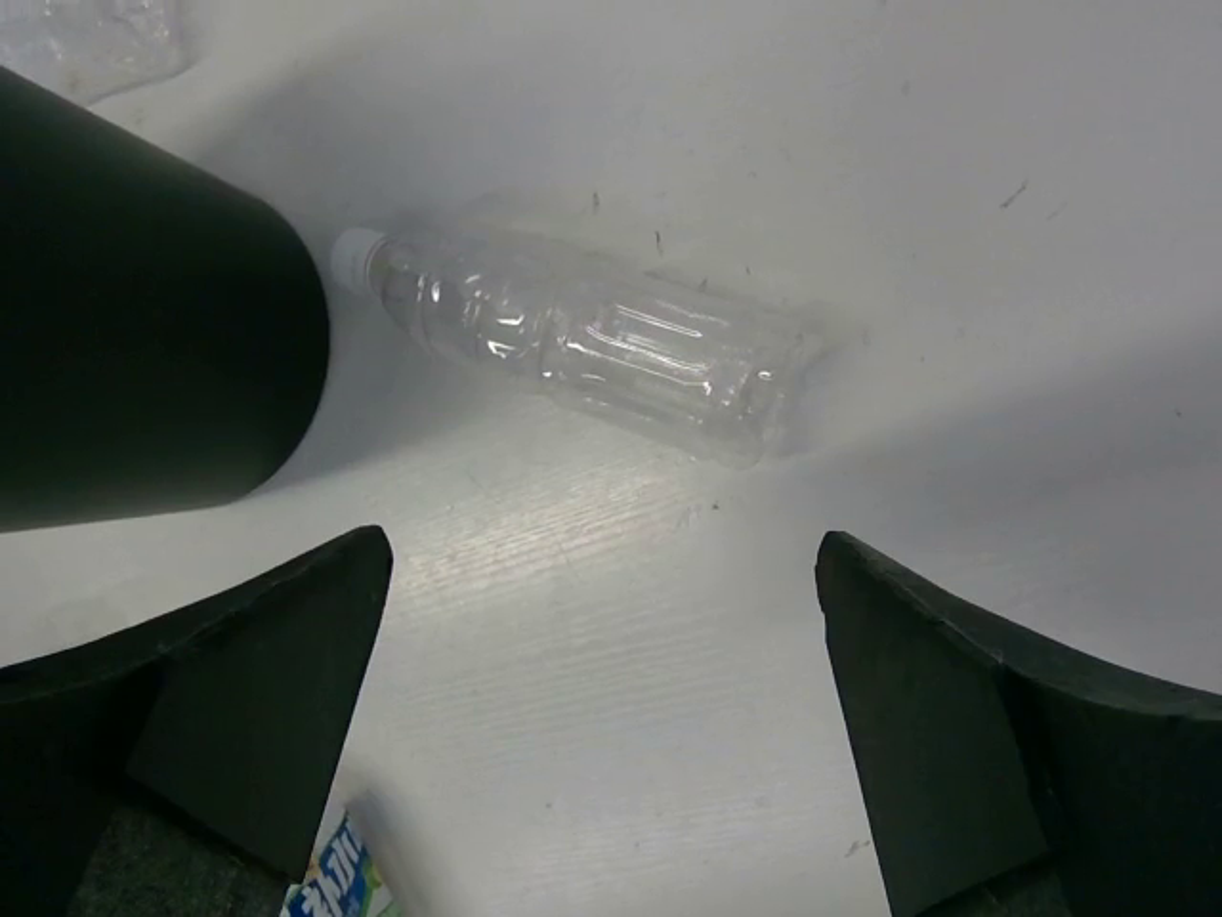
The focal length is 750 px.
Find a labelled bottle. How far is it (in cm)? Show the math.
Position in the image: (690, 367)
Endpoints: (548, 392), (590, 257)
Size in the image = √((590 - 548)² + (392 - 257)²) = 141 px
True size ≈ 6.5 cm
Distance from the camera = focal length × true size / size in the image = 750 × 6.5 / 141 = 34.6 cm
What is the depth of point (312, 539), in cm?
38.3
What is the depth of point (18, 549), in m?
0.432
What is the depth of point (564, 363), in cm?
34.9
